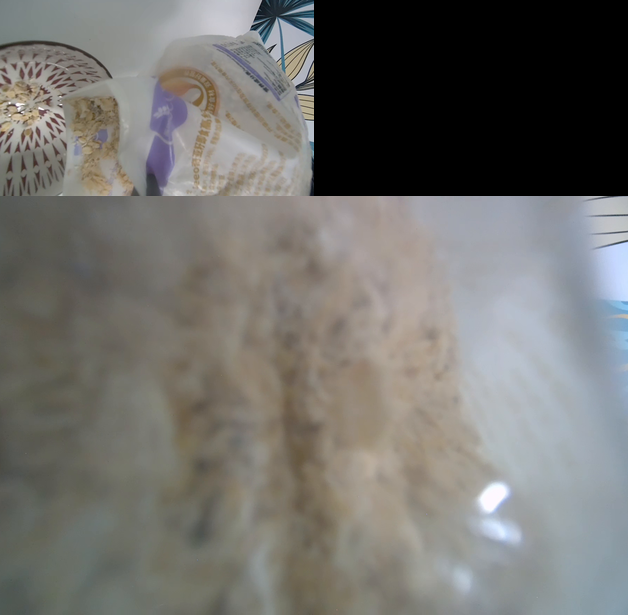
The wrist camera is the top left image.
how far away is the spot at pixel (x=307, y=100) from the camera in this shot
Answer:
51.0 cm
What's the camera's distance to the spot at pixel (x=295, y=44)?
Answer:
51.7 cm
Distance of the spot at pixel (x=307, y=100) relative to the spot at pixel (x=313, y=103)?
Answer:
1.2 cm
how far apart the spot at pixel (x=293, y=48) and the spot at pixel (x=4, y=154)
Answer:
68.2 cm
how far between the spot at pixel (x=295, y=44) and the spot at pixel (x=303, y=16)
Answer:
7.4 cm
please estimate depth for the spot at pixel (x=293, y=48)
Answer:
52.1 cm
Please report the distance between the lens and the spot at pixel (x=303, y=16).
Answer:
50.2 cm
